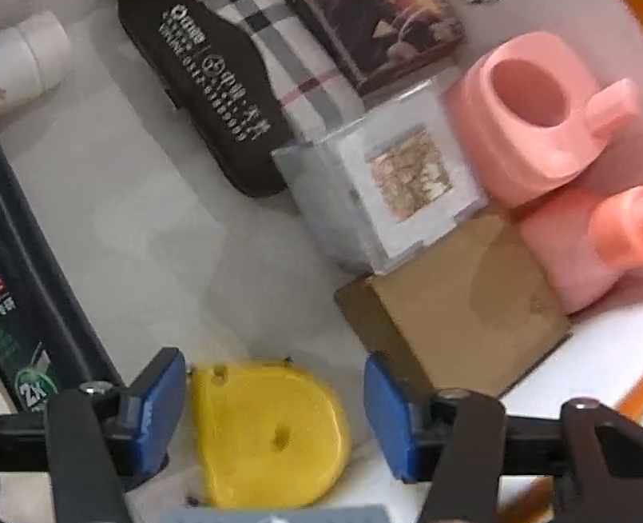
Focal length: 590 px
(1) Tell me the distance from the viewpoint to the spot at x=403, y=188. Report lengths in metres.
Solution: 0.176 meters
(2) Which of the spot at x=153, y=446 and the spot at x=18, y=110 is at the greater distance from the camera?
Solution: the spot at x=18, y=110
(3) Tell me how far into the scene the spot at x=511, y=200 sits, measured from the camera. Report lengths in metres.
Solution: 0.193 meters
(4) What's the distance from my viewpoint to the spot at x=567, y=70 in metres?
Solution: 0.181 meters
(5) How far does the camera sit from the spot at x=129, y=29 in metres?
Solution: 0.204 meters
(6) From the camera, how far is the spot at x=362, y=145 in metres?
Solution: 0.169 meters
